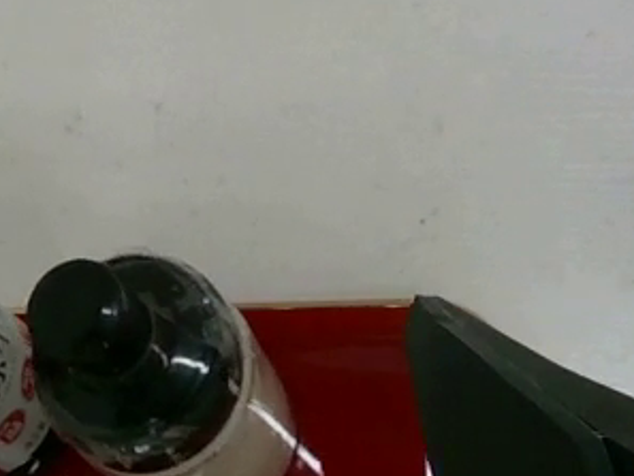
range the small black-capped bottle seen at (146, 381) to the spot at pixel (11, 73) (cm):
25.8
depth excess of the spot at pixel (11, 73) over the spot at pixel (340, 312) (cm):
8.8
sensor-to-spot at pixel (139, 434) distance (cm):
21.3
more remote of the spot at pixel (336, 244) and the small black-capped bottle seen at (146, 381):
spot at pixel (336, 244)
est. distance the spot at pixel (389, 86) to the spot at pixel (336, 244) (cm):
8.0
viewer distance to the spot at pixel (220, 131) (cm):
38.2
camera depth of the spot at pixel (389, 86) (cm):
38.1
